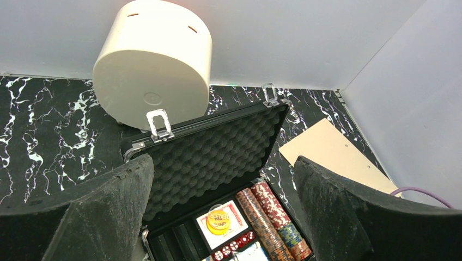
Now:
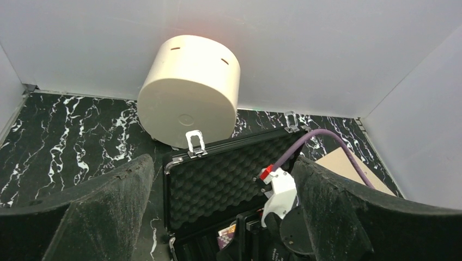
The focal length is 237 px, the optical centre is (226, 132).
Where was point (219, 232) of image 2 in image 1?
[198, 219]
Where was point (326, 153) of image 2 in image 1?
[307, 127]
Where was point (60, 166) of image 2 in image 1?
[7, 160]
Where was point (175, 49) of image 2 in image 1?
[132, 16]
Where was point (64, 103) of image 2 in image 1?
[7, 86]
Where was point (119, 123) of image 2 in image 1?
[78, 107]
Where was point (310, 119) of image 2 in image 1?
[289, 93]
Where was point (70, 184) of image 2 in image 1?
[21, 180]
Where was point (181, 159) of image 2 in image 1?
[143, 144]
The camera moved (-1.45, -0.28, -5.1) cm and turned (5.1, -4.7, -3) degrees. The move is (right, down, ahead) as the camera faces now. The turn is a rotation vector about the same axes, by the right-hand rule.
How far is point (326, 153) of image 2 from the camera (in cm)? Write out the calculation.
Same point in image 1: (307, 127)
Lens distortion: small
Corrected for the turn = (307, 127) rotated by (-5.1, 4.7, 3) degrees = (329, 153)
Shift in x = 329 − 326 = 3 px, too small to triangulate
Estimated depth ≈ 77.8 cm
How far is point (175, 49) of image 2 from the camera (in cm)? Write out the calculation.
Same point in image 1: (132, 16)
Lens distortion: small
Corrected for the turn = (132, 16) rotated by (-5.1, 4.7, 3) degrees = (162, 40)
Shift in x = 162 − 175 = -13 px
Pixels from centre = 162 − 226 = -64 px
Depth = (focal length × move right − pixels from centre × move ahead) ÷ shift = (237 × (-1.45) − (-64) × (-5.1)) ÷ (-13) = (-343.65 − 326.4) ÷ (-13) = -670.05 ÷ (-13) = 51.5 cm
